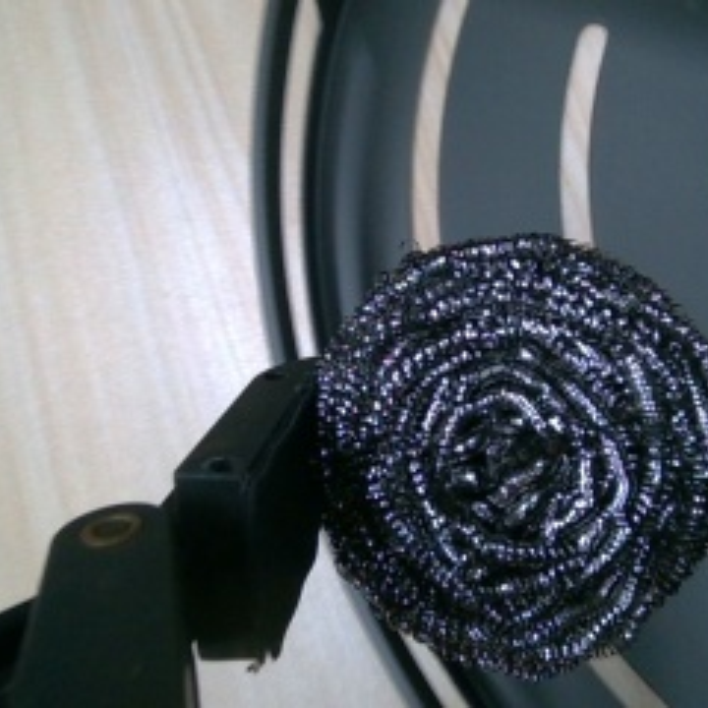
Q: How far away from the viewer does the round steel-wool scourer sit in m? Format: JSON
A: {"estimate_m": 0.067}
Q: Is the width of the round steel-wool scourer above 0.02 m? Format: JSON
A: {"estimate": true}
